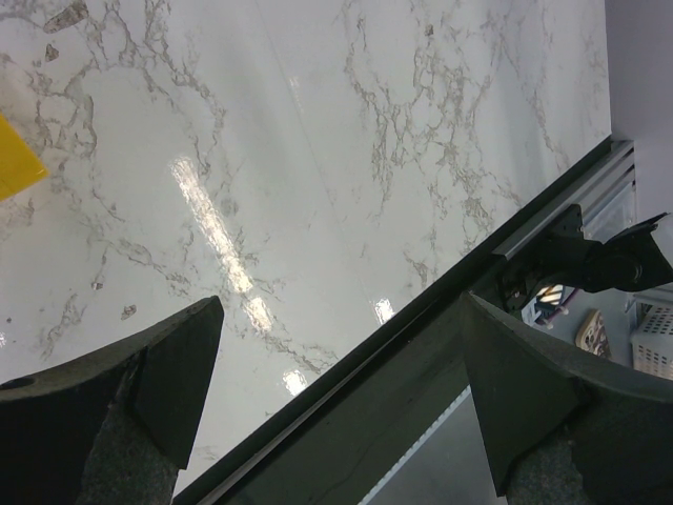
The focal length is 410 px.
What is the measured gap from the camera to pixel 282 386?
0.335 meters

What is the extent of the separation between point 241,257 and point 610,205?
618 mm

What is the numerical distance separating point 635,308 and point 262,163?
0.811m

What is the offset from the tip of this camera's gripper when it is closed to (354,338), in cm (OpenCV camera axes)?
(1.3, 5.8, 22.6)

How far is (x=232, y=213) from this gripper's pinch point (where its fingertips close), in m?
0.164

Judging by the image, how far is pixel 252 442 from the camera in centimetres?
33.0

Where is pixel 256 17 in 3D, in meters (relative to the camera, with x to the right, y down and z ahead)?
(-0.058, -0.159, 0.275)

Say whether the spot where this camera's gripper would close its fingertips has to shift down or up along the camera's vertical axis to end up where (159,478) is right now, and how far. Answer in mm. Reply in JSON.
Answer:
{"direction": "down", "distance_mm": 36}

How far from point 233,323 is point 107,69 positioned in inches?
7.02

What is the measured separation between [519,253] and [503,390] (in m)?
0.442

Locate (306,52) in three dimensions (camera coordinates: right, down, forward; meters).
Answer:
(-0.027, -0.148, 0.301)

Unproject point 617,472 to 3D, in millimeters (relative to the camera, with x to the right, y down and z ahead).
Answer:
(43, 34, 64)

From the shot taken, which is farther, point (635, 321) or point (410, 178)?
point (635, 321)

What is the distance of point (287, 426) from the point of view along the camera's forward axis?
352mm

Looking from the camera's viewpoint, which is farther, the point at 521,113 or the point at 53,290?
the point at 521,113

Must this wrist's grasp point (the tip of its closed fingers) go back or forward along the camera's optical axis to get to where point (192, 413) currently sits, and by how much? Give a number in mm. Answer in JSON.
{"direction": "back", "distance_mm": 29}

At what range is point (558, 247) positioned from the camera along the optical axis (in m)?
0.513

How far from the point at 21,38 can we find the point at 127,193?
3.50 inches

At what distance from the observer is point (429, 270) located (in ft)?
1.384

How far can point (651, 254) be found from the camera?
422 mm

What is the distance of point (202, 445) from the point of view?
0.990ft

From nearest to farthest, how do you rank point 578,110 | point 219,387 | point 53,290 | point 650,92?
point 53,290
point 219,387
point 578,110
point 650,92

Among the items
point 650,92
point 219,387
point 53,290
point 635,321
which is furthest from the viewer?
point 635,321

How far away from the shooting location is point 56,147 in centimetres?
22.2

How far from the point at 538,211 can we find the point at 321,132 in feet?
1.225

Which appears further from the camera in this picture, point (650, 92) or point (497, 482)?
point (650, 92)

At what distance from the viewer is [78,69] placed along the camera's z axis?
22.2 centimetres
